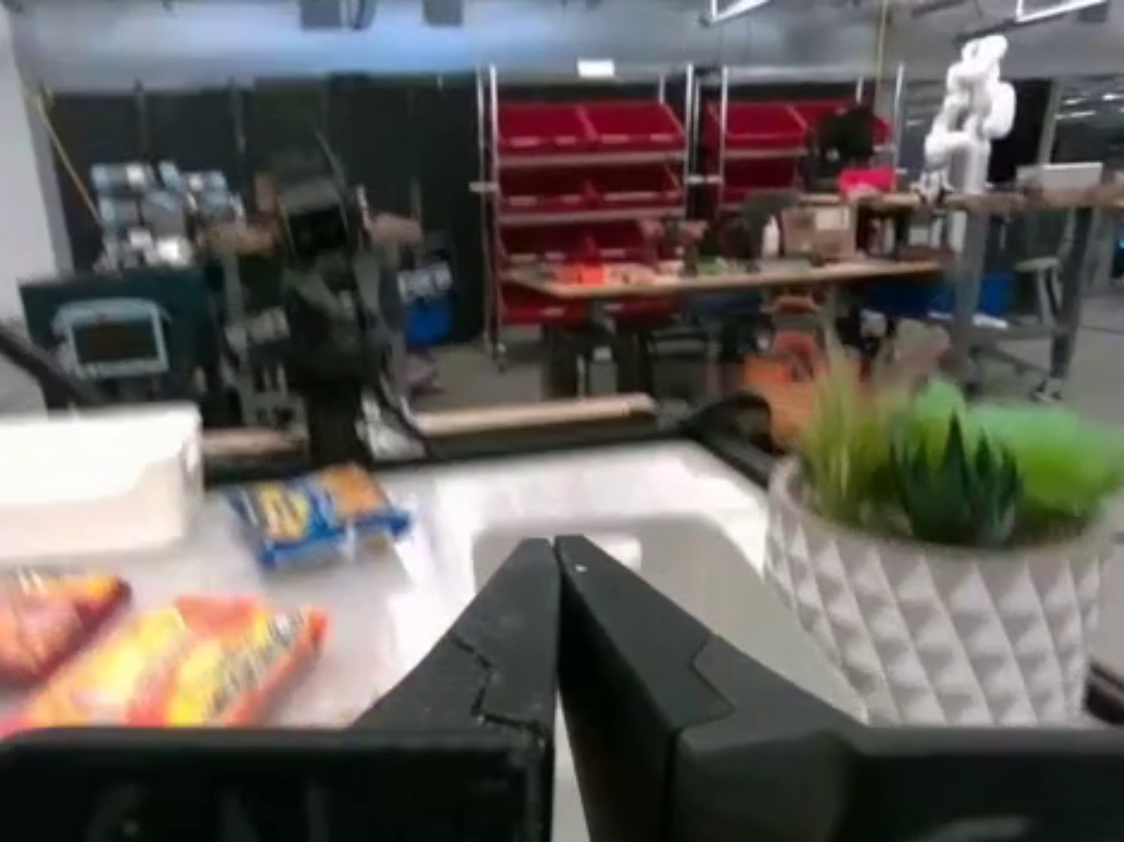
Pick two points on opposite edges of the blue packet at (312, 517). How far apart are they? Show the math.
Real size ≈ 10.5 cm
Edge pixels: (248, 531), (388, 502)
Size in pixels = √((388 - 248)² + (531 - 502)²) = 143 px
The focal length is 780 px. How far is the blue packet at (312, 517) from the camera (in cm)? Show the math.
Depth = focal length × real size / size in pixels = 780 × 10.5 / 143 = 57.3 cm
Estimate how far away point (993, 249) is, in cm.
318.6
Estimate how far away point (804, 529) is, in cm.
32.3
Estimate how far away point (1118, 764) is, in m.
0.035
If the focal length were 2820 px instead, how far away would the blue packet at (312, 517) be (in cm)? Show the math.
Depth = focal length × real size / size in pixels = 2820 × 10.5 / 143 = 207.1 cm
